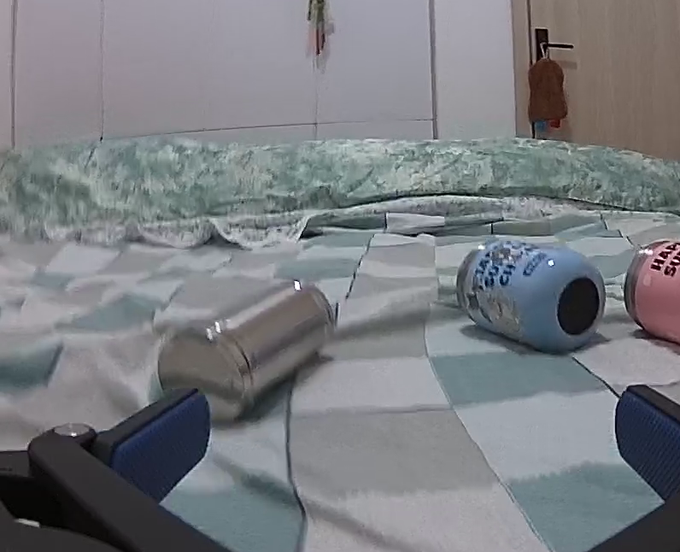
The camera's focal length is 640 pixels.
Q1. How far away from the viewer does the surface at <272, 373> sit? No need to be exact. Answer in a sentence.
A1. From where the picture was taken, the surface at <272, 373> is about 407mm away.

Q2. Which is the more distant of the surface at <603, 530> and the surface at <19, 202>? Answer in a sentence.
A2. Comparing the surface at <603, 530> with the surface at <19, 202>, the object at greater depth is the surface at <19, 202>.

Q3. What's the spatial distance between the surface at <658, 273> and the surface at <603, 530>? No need to be exact. Answer in a sentence.
A3. The 3D distance between the surface at <658, 273> and the surface at <603, 530> comes to 291mm.

Q4. distance from camera to the surface at <598, 493>? No need to be exact. Answer in a sentence.
A4. Measured from the camera, the surface at <598, 493> is 256mm away.

Q5. Camera distance of the surface at <479, 175>? No need to be exact. Answer in a sentence.
A5. The distance from the camera to the surface at <479, 175> is 1128mm.

Q6. how much behind the surface at <658, 273> is the surface at <259, 50>
No need to be exact. Answer in a sentence.
A6. With the surface at <658, 273> set to zero depth, the surface at <259, 50> sits at 1800mm.

Q7. Tell me how far it is between the surface at <598, 493> and the surface at <272, 373>. No need to be exact. Answer in a sentence.
A7. From the surface at <598, 493> to the surface at <272, 373> it is 220mm.

